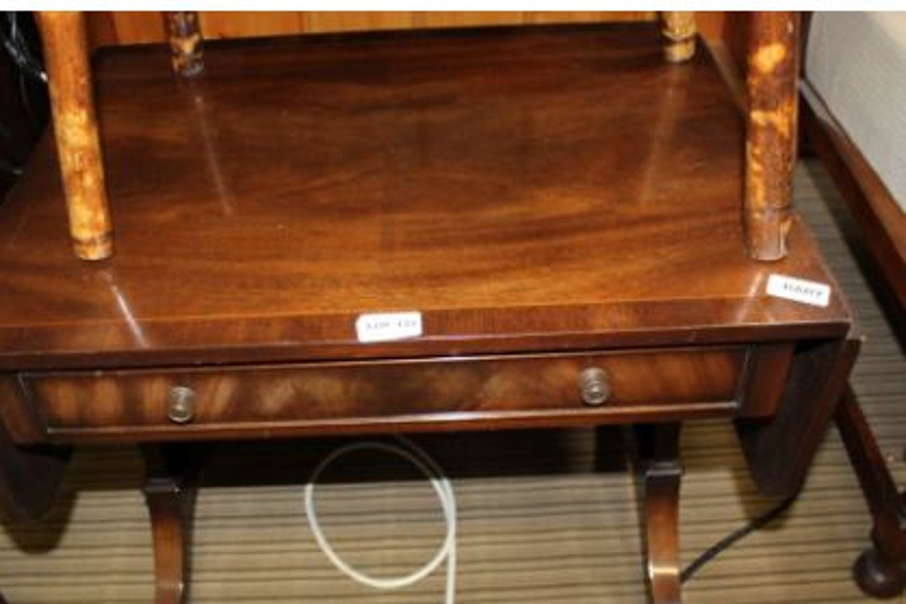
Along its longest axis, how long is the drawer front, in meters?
0.62 m
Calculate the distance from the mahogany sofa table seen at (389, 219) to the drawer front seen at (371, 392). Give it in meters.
0.15 m
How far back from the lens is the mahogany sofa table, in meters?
1.33 m
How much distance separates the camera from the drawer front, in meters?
1.28 m
